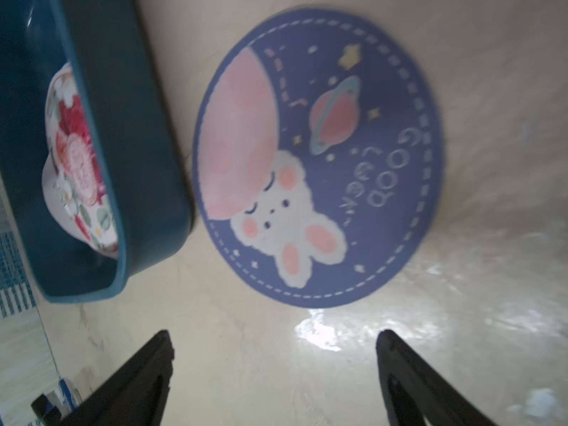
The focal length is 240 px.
<question>Which sits further from the lens, the teal storage box at pixel (144, 129) or point (151, 311)?</question>
<answer>Probably point (151, 311).</answer>
<question>How far are point (151, 311) and the floral coaster at pixel (78, 162) from each other? Round it.</question>
<answer>Just about 18 centimetres.</answer>
<question>farther from camera: the purple rabbit coaster at pixel (318, 158) than the floral coaster at pixel (78, 162)?</question>
<answer>no</answer>
<question>What is the depth value of point (220, 293)? Round it.</question>
<answer>22 centimetres, roughly.</answer>
